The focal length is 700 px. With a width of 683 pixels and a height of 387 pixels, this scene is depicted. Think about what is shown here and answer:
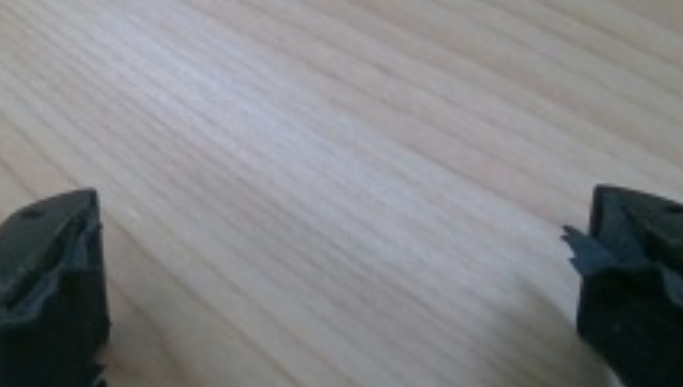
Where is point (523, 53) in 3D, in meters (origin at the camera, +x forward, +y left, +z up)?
(0.138, -0.035, 0.027)

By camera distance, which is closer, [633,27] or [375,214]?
[375,214]

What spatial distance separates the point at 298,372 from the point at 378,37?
0.07 m

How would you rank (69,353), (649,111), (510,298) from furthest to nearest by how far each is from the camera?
1. (649,111)
2. (510,298)
3. (69,353)

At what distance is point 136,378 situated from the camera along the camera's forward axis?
99 millimetres

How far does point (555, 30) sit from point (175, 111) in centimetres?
7.6

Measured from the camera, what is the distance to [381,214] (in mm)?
117

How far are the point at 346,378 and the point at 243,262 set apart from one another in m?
0.02

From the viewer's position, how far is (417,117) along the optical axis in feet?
0.42

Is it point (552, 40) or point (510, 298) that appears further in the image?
point (552, 40)

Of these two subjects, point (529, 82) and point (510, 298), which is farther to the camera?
point (529, 82)

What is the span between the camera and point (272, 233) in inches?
4.48

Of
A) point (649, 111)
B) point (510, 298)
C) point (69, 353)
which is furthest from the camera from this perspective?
point (649, 111)

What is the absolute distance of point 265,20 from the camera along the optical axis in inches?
5.34

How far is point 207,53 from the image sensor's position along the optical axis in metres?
0.13

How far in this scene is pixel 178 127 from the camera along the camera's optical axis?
0.12 meters

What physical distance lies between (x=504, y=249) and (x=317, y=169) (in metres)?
0.03

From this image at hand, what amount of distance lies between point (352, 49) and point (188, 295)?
5.7 centimetres

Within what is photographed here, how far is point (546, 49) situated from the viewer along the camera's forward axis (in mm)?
139

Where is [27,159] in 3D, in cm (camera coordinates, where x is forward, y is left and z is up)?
(11.5, 5.3, 0.6)

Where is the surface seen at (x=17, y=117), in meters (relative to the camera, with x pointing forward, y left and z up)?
(0.119, 0.057, 0.013)

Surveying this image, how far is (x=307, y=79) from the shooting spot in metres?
0.13

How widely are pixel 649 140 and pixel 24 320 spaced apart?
0.364 ft
